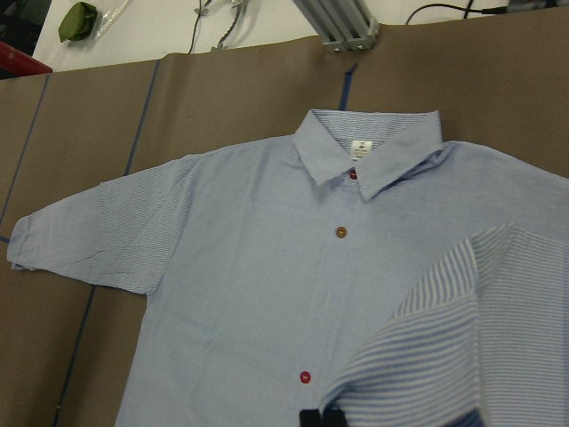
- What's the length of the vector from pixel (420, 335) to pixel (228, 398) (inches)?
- 16.0 inches
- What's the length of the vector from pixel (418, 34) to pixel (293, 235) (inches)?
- 11.4 inches
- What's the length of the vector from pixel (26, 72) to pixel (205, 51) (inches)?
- 21.5 inches
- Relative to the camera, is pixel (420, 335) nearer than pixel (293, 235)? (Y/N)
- Y
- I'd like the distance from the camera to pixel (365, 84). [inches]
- 20.6 inches
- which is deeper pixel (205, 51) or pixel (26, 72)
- pixel (26, 72)
